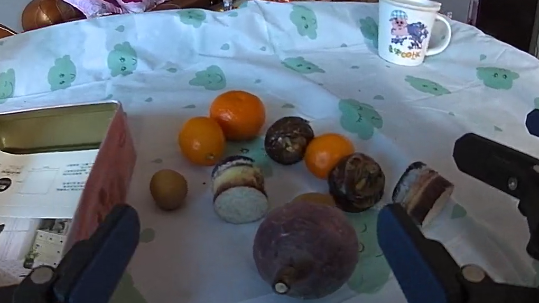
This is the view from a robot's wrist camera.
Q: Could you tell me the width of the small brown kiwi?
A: roughly 0.025 m
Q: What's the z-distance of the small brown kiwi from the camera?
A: roughly 0.198 m
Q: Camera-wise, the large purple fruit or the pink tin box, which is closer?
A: the large purple fruit
